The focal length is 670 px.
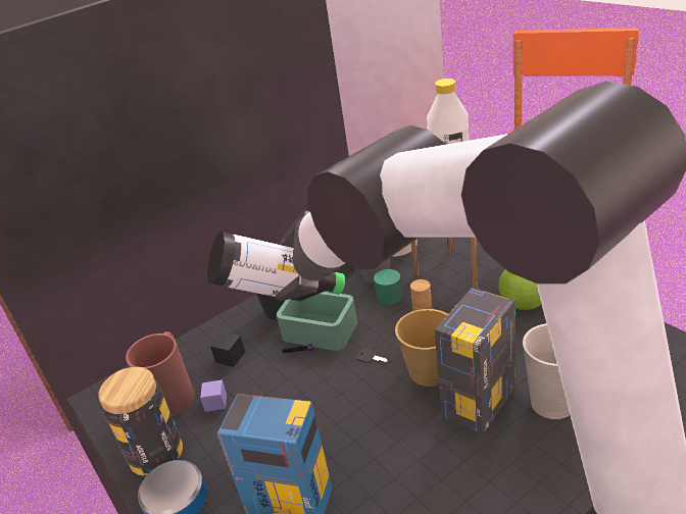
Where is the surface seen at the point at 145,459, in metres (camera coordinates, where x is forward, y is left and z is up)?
(0.886, 0.267, -0.274)

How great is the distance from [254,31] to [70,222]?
50.3cm

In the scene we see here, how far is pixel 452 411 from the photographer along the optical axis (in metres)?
0.911

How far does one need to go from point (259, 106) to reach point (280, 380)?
23.33 inches

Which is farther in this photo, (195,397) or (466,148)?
(195,397)

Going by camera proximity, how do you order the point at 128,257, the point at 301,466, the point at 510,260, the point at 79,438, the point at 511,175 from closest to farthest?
the point at 511,175, the point at 510,260, the point at 301,466, the point at 128,257, the point at 79,438

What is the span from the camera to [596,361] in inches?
19.69

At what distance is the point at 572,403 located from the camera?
0.544 meters

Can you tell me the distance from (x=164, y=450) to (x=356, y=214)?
482 millimetres

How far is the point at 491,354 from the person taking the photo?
2.785 ft

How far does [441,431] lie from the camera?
91.1 centimetres

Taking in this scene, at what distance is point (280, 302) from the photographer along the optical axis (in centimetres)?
113.5

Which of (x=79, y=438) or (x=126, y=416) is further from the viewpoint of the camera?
(x=79, y=438)

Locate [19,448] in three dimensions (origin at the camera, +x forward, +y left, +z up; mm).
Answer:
(2269, 1130, -671)

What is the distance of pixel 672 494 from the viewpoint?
1.783 ft

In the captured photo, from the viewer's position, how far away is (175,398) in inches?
38.77

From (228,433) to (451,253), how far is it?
64.0 centimetres
